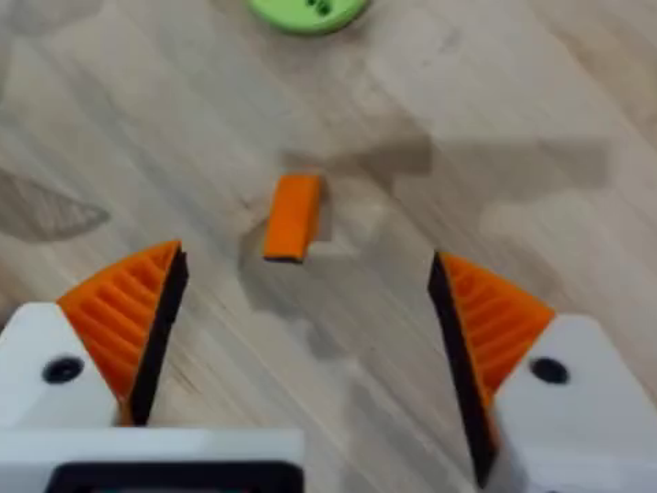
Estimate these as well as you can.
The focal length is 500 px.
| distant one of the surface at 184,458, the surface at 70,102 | surface at 70,102 |
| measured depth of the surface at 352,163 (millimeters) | 323 |
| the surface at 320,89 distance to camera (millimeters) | 317 |
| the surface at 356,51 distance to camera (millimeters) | 312 |
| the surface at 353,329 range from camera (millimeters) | 341 |
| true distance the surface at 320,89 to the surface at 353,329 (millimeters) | 159 |
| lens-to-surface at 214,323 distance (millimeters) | 349 |
